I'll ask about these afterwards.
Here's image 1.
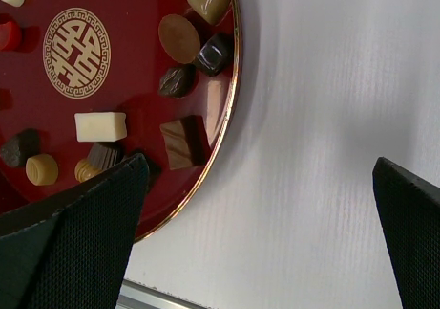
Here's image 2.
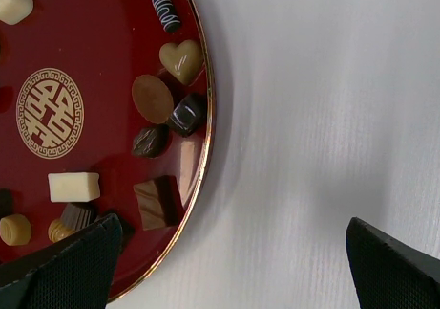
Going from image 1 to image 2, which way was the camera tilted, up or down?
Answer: up
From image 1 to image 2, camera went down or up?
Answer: up
